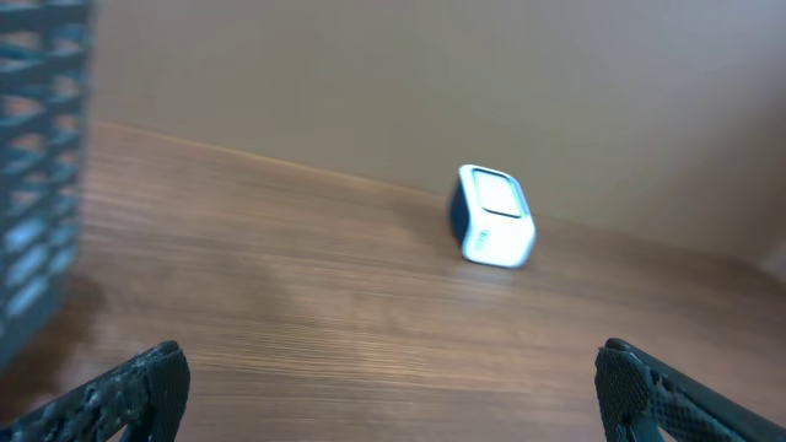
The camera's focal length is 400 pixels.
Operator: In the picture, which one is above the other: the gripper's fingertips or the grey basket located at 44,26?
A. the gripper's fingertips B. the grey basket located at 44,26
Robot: B
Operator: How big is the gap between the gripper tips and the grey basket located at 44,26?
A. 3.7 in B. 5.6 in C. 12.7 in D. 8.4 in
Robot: D
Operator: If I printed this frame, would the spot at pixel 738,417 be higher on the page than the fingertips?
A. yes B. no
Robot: B
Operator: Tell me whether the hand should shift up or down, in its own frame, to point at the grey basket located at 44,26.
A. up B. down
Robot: A
